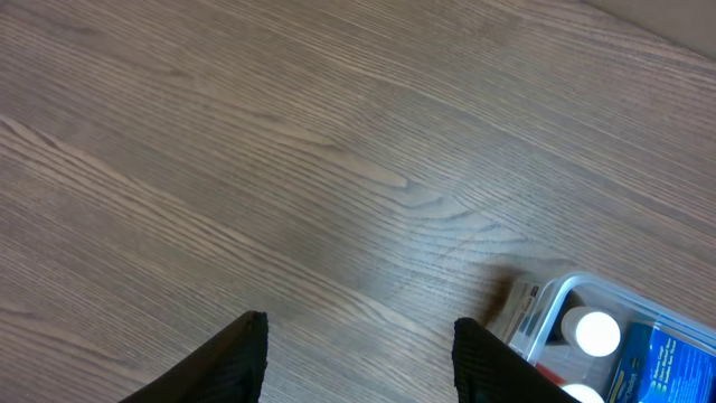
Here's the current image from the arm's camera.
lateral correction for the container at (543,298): right
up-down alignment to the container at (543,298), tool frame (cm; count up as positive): -11.3
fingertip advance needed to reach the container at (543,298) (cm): 14.3
